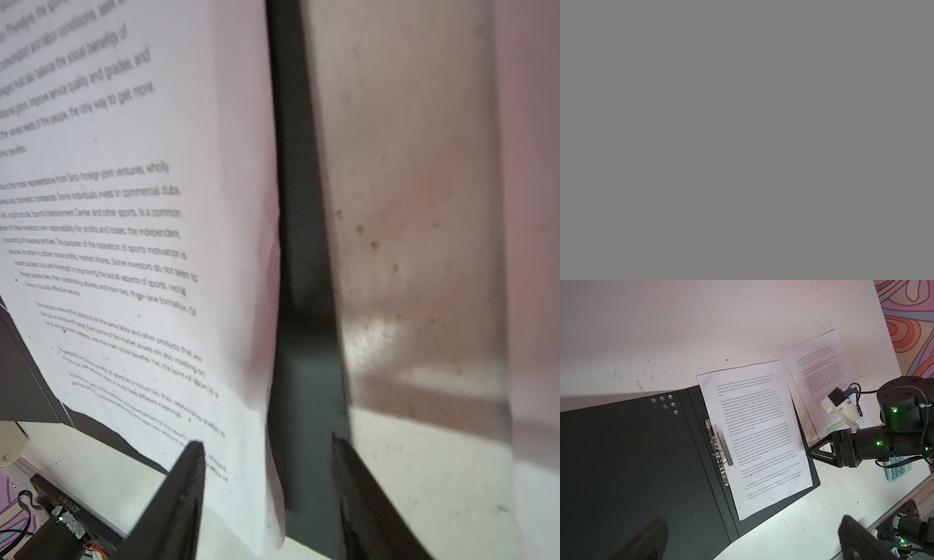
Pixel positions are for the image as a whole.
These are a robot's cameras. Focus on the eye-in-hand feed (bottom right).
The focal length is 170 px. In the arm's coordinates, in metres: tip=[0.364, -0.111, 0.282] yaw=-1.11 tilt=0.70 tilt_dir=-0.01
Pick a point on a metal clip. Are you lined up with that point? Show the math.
Metal clip: pixel (721, 452)
Going straight down, the gripper lands at: (700, 477)
Error right in the image ≈ 0.038 m
Error up in the image ≈ 0.046 m
Image right, in the arm's axes = (cos(yaw), sin(yaw)) = (cos(-1.11), sin(-1.11)) = (0.445, -0.896)
Image up, in the arm's axes = (-sin(yaw), cos(yaw)) = (0.896, 0.445)
Move = error right · image right + error up · image up = 0.038 · (0.445, -0.896) + 0.046 · (0.896, 0.445) = (0.058, -0.014) m
New position = tip + move = (0.364, -0.111) + (0.058, -0.014) = (0.422, -0.125) m
Length of the move = √(0.058² + (-0.014)²) = 0.060 m
Lined up (within 0.02 m)? 0.060 ≥ 0.02, so no
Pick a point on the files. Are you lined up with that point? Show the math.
Files: pixel (760, 438)
Going straight down, the gripper lands at: (700, 477)
Error right in the image ≈ 0.130 m
Error up in the image ≈ 0.076 m
Image right, in the arm's axes = (cos(yaw), sin(yaw)) = (cos(-1.11), sin(-1.11)) = (0.445, -0.896)
Image up, in the arm's axes = (-sin(yaw), cos(yaw)) = (0.896, 0.445)
Move = error right · image right + error up · image up = 0.130 · (0.445, -0.896) + 0.076 · (0.896, 0.445) = (0.126, -0.083) m
New position = tip + move = (0.364, -0.111) + (0.126, -0.083) = (0.490, -0.194) m
Length of the move = √(0.126² + (-0.083)²) = 0.151 m
Lined up (within 0.02 m)? 0.151 ≥ 0.02, so no
